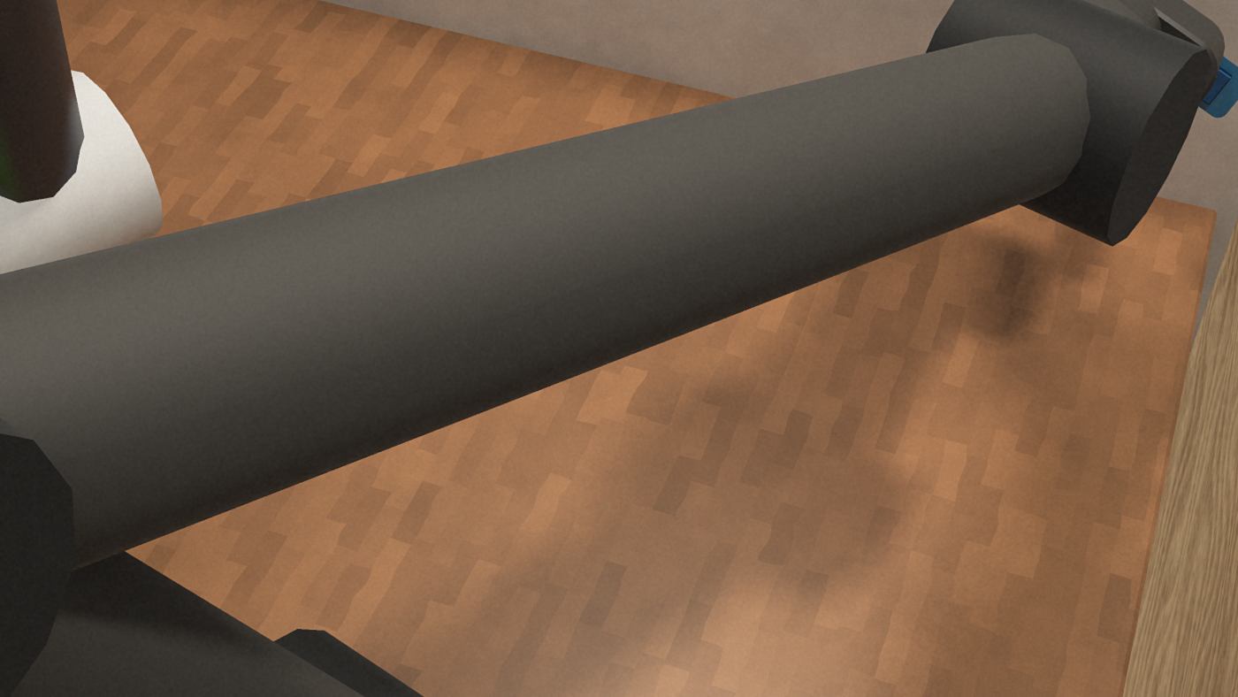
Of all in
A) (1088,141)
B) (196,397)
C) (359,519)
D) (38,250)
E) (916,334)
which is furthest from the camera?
(916,334)

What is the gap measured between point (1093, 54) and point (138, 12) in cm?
61.8

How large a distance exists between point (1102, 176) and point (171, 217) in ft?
1.64

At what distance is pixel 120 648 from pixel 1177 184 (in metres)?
0.70

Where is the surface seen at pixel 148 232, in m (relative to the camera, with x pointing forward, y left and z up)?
(0.740, 0.192, 0.047)

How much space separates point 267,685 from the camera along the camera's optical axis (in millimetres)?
413

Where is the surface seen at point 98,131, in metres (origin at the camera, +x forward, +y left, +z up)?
(0.711, 0.204, 0.085)

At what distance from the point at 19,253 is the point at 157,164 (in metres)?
0.24

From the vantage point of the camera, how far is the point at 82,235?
0.71 meters

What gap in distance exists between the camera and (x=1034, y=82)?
56.1 centimetres

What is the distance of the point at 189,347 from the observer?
32.1 centimetres

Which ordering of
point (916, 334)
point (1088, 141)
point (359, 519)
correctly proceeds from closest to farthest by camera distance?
point (1088, 141) < point (359, 519) < point (916, 334)

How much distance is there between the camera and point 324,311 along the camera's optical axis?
344 millimetres

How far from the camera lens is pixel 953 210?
1.737 ft

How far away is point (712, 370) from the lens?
33.09 inches

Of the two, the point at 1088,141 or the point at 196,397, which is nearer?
the point at 196,397

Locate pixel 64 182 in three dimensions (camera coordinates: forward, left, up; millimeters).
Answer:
(702, 214, 64)

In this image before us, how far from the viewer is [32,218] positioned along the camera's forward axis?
0.70m

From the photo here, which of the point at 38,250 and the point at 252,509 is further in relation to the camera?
the point at 252,509

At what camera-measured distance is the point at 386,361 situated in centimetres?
35.4

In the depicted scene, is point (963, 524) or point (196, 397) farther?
point (963, 524)

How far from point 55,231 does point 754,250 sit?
14.18 inches

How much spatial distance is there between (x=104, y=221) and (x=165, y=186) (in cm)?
21.1
